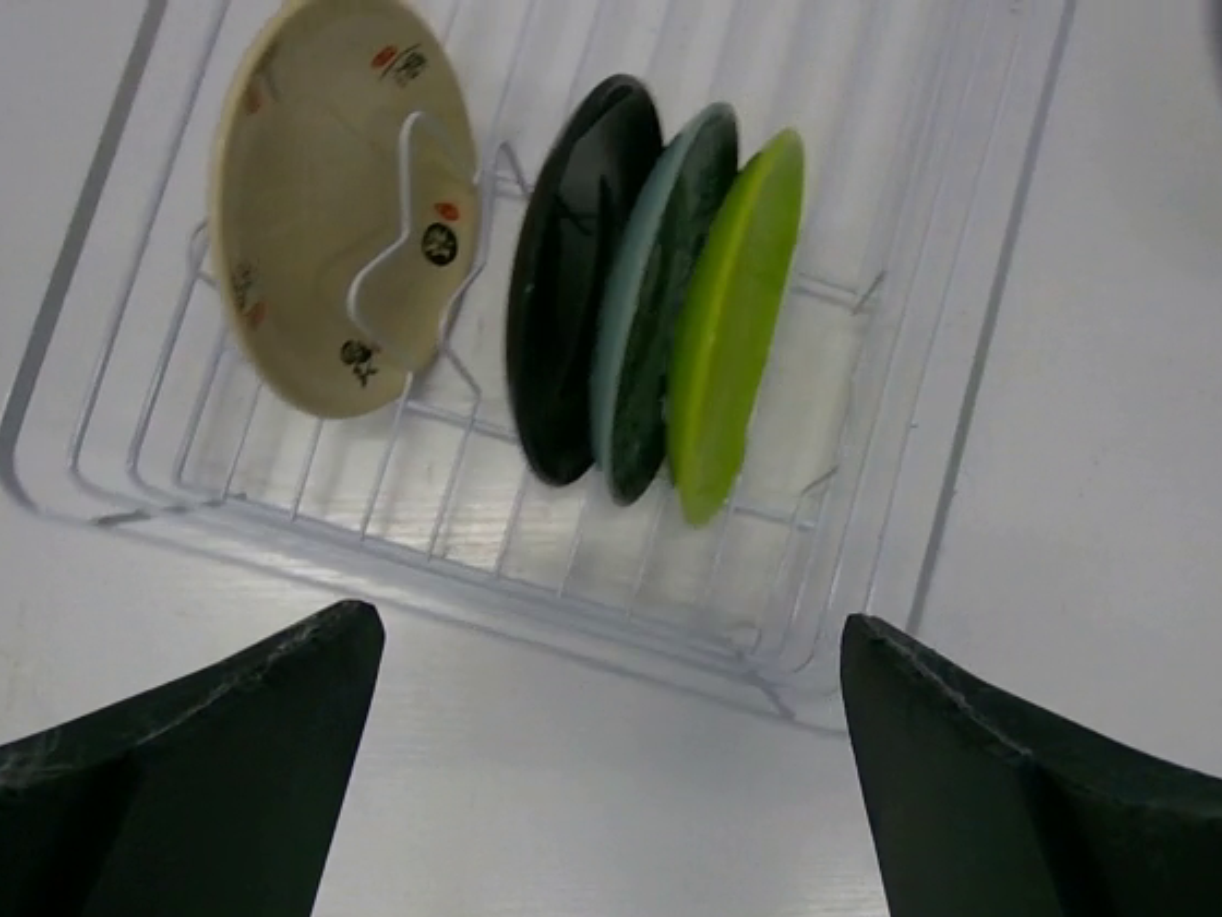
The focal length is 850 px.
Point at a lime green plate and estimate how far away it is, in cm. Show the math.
Pixel: (732, 317)
Opposite edges: (681, 510), (775, 135)
Size in the image = √((775 − 681)² + (510 − 135)²) = 387 px
Physical size ≈ 13.0 cm
Distance = focal length × physical size ÷ size in the image = 850 × 13.0 ÷ 387 = 28.6 cm
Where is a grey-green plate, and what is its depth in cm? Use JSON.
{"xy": [651, 306], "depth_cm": 26.7}
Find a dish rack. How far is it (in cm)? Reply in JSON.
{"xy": [867, 437], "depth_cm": 40.6}
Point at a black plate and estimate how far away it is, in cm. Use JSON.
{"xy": [574, 284], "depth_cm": 27.6}
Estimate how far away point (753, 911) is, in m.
0.39
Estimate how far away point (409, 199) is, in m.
0.33
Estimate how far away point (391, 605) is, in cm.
38.3
